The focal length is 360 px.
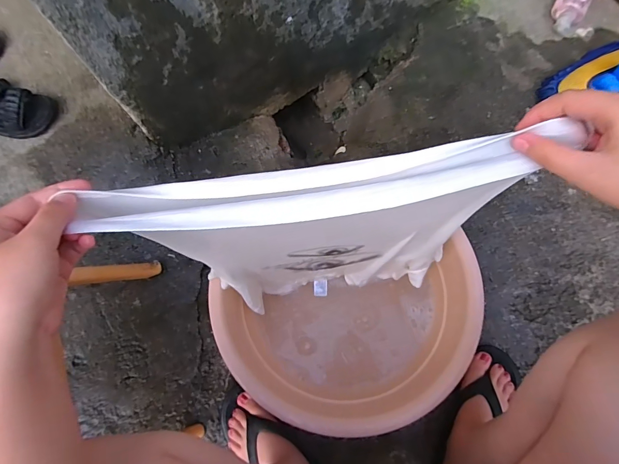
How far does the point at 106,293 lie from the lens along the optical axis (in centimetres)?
72.5

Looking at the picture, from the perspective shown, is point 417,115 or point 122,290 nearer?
point 122,290

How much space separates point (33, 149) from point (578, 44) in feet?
3.991

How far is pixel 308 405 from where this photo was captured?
1.834 ft

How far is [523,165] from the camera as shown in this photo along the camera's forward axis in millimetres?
296

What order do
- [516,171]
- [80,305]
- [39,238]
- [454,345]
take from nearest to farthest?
[39,238]
[516,171]
[454,345]
[80,305]

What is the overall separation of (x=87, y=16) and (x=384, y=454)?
2.759ft

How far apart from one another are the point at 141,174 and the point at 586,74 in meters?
0.960

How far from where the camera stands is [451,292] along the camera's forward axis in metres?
0.623

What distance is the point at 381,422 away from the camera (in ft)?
1.749

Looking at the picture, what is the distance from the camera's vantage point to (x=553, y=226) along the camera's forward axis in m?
0.715

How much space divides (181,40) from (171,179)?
289 millimetres

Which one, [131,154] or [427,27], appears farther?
[427,27]

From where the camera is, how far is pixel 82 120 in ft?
2.481

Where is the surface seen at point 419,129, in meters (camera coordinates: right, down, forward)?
(0.255, -0.237, 0.824)

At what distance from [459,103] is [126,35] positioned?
0.685 meters

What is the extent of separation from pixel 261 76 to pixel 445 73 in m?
0.421

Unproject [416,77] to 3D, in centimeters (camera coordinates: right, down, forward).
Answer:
(25.5, -36.6, 84.9)

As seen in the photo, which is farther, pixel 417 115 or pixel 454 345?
pixel 417 115

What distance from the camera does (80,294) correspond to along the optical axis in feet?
2.389

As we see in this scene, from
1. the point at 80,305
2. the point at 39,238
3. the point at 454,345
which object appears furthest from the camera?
the point at 80,305

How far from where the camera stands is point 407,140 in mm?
828

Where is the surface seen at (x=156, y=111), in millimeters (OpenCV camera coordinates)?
(-301, -236, 701)
